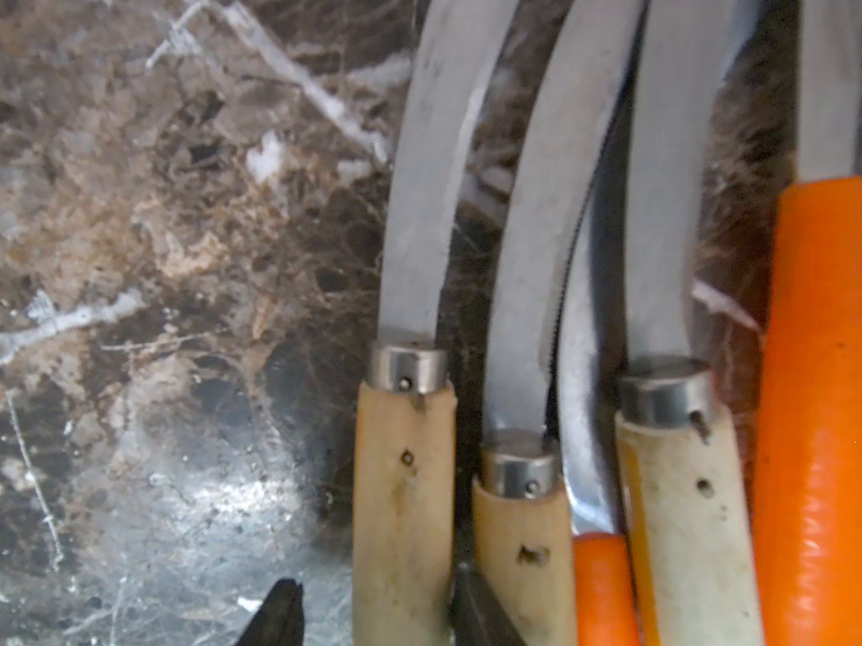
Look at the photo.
fingertips to the rough pale-wood sickle handle at pixel (403, 423): 1.7 in
